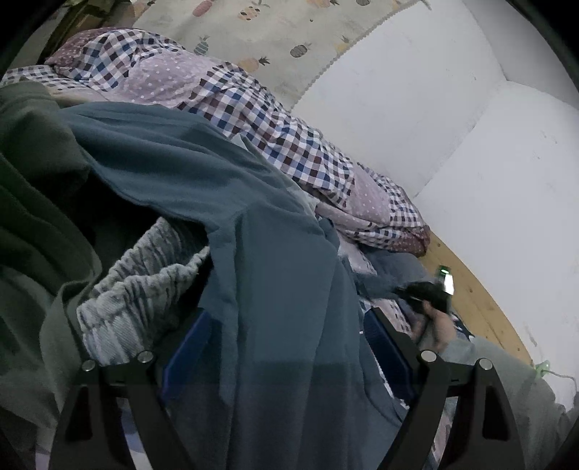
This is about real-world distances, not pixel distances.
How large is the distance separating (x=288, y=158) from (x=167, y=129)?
0.533m

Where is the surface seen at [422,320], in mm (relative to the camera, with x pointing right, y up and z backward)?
(278, -141, -379)

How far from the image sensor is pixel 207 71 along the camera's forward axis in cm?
46.1

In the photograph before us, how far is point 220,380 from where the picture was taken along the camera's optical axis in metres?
0.109

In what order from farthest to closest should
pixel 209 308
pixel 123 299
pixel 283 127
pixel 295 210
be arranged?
pixel 283 127 > pixel 295 210 > pixel 209 308 > pixel 123 299

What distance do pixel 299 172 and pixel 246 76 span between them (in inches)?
17.12

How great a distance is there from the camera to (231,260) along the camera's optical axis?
0.472 feet

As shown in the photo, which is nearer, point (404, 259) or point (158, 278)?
point (158, 278)

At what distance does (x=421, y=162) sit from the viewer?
131.3cm

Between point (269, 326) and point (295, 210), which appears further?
point (295, 210)

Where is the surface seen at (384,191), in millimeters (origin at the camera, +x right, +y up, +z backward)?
(453, 276, -935)

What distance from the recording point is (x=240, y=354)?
0.130 m

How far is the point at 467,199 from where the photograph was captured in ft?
3.597

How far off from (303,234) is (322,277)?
5.6 centimetres

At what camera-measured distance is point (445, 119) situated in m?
1.124

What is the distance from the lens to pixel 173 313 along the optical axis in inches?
5.14

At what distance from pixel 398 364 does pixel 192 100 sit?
677 mm
